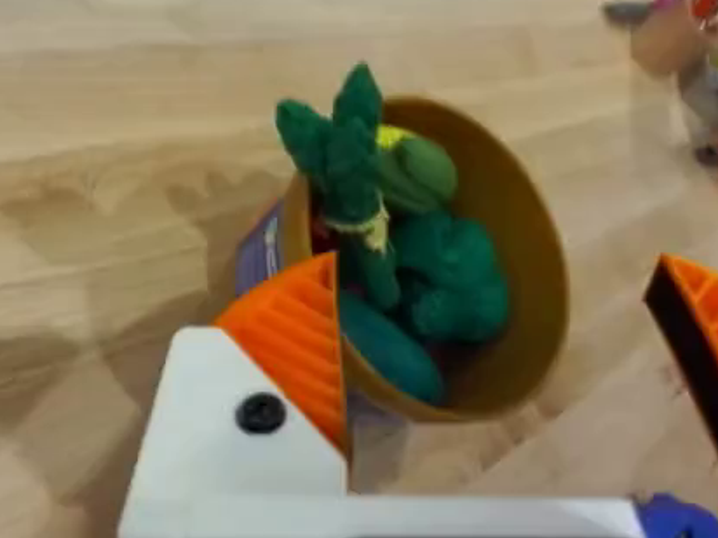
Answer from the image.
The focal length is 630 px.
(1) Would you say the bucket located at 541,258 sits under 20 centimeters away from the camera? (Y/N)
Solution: N.
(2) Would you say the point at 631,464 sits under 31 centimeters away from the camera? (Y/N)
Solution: N.
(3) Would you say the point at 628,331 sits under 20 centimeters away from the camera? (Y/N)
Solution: N.
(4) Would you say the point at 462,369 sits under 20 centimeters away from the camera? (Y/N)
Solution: N.
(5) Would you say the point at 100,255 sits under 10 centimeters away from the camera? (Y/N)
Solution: N.
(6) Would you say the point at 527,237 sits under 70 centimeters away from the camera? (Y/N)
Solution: Y.
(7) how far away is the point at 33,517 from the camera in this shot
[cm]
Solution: Approx. 22.9 centimeters.
